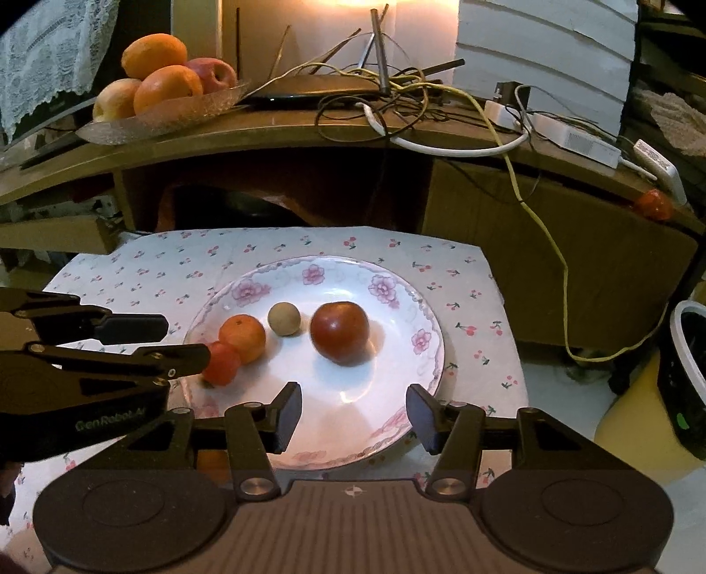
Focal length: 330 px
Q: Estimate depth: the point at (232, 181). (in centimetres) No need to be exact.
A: 40 cm
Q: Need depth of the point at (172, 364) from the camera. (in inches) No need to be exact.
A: 6 in
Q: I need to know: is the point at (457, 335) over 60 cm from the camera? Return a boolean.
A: false
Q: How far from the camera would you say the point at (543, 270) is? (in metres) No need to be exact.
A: 0.36 m
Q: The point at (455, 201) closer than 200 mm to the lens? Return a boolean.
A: false
